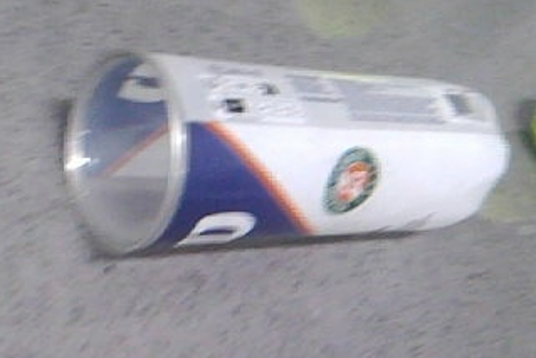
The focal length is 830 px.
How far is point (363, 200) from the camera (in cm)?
34.3
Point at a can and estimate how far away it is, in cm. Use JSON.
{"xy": [190, 150], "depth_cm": 28.6}
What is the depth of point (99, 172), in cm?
34.4
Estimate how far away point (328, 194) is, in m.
0.329
